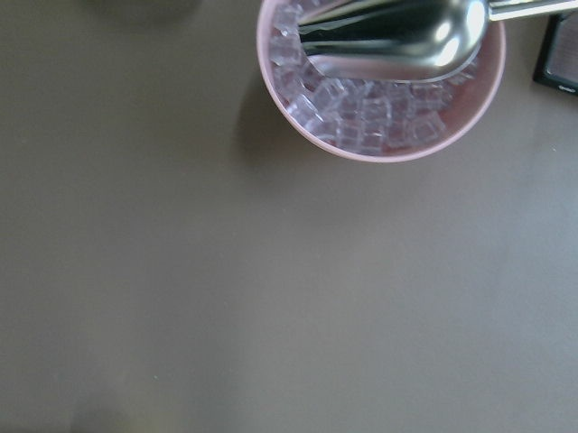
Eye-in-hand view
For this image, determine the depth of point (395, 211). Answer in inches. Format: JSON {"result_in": 16.4}
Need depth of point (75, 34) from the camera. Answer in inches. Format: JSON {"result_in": 16.4}
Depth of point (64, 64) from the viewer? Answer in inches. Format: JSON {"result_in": 16.3}
